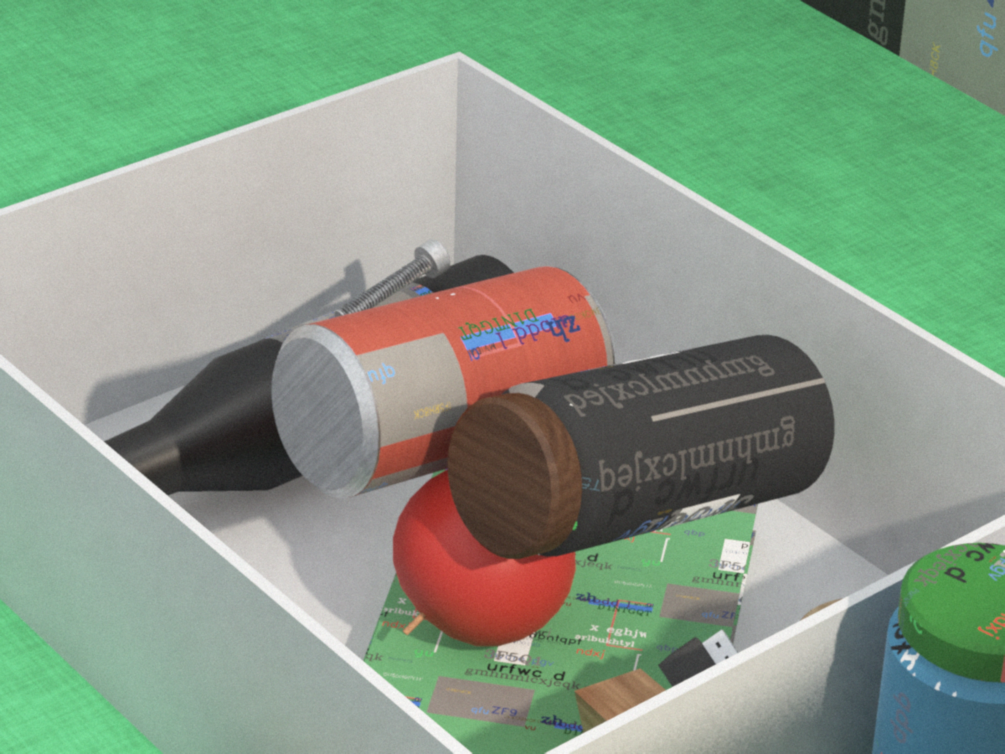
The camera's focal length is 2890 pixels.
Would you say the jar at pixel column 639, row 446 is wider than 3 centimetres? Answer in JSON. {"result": true}
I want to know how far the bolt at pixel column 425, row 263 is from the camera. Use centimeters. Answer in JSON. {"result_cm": 124.0}
